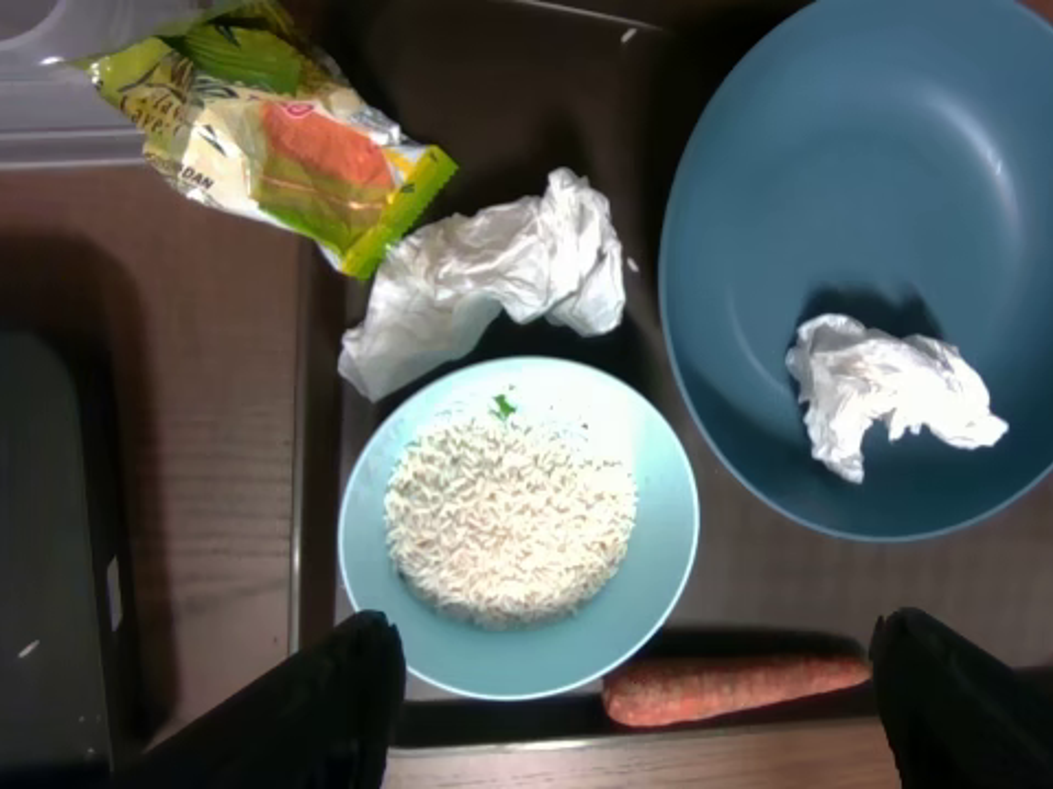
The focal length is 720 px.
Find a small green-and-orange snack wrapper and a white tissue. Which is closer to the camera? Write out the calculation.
Small green-and-orange snack wrapper: pixel (268, 141), depth ≈ 20.4 cm
White tissue: pixel (874, 375), depth ≈ 27.6 cm
Compare the depths: 20.4 < 27.6
Closer: small green-and-orange snack wrapper
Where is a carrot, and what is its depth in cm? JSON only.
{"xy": [659, 691], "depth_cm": 28.6}
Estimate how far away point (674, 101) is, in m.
0.27
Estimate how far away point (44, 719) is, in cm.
25.2
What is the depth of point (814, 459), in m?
0.29
